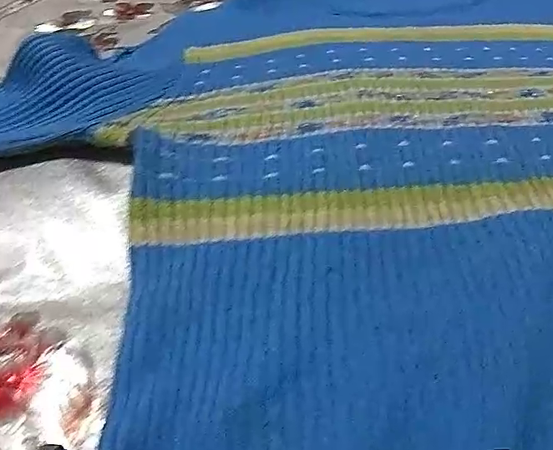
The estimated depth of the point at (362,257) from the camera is 25 cm.
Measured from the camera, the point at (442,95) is 32 cm away.
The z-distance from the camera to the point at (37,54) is 33 cm.
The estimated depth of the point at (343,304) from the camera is 23 cm.
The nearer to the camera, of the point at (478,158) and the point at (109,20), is the point at (478,158).
